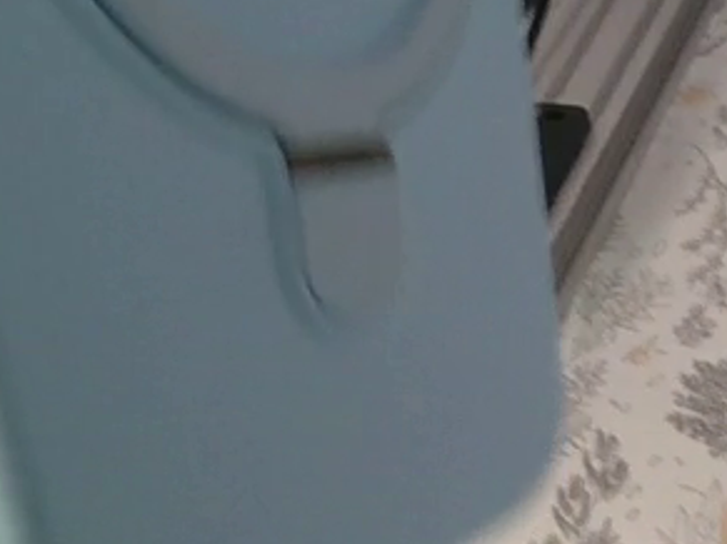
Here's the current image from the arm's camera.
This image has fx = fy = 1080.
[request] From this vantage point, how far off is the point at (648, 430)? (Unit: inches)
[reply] About 16.4 in
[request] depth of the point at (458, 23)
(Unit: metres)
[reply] About 0.124 m
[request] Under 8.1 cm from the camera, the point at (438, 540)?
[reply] No
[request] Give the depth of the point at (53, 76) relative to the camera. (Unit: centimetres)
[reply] About 8.5 cm
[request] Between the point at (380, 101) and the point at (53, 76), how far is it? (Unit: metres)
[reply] About 0.036 m
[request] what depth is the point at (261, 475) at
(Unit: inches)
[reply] About 3.9 in
